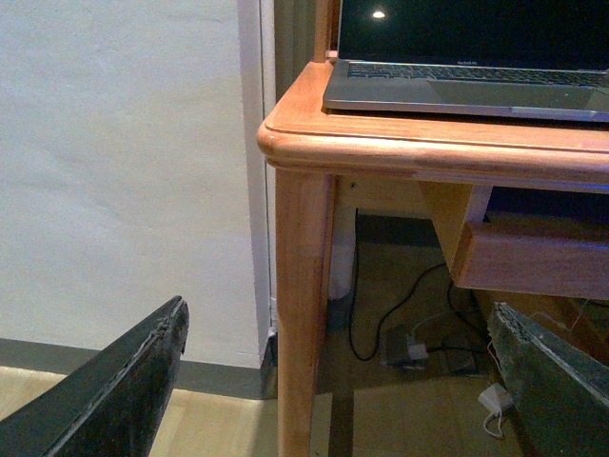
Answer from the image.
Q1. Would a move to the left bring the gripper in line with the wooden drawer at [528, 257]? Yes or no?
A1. No

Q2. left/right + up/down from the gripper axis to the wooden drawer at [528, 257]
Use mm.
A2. 150 mm right, 78 mm down

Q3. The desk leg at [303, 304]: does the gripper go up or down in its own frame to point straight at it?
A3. Down

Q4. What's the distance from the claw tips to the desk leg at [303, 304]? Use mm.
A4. About 245 mm

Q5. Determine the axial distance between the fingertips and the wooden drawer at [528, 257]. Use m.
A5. About 0.144 m

